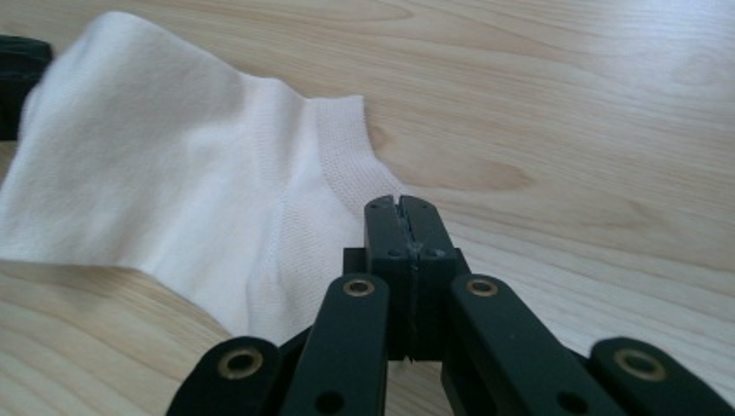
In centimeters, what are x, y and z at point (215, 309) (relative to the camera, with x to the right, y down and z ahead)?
(-4.9, 3.3, 12.3)

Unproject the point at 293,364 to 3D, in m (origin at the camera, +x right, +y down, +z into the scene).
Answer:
(-0.012, 0.026, 0.062)

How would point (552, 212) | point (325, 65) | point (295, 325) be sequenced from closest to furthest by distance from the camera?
1. point (295, 325)
2. point (552, 212)
3. point (325, 65)

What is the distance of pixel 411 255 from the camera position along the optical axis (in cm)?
7.8

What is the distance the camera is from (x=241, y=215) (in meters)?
0.12

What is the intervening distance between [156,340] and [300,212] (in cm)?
6.7

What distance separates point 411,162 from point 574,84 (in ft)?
0.21

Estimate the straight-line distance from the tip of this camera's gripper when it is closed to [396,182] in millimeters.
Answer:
20

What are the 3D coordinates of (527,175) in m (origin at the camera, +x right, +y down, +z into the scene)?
(0.051, -0.010, 0.120)

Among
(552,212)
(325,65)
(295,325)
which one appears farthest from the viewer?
(325,65)

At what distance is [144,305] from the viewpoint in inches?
5.08

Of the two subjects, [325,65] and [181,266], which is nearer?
[181,266]

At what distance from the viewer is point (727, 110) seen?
4.56 inches

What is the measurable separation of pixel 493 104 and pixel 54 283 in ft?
0.58

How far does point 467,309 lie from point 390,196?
4.9cm

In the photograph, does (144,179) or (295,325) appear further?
(144,179)

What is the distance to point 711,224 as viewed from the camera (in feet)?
0.34

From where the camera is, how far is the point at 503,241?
11.3 centimetres

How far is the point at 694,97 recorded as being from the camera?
0.12m

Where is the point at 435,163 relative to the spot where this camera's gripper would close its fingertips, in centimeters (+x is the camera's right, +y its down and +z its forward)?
(1.5, -2.2, 1.7)

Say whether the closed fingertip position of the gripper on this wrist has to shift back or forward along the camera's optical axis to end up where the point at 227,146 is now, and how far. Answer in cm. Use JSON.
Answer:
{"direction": "forward", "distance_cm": 2.4}

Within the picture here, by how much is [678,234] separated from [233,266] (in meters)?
0.13

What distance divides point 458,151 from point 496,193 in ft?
0.07

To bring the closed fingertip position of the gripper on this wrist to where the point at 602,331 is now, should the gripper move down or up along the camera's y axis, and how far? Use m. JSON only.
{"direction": "down", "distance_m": 0.026}

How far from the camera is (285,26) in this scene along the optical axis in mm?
176

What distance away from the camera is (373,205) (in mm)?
97
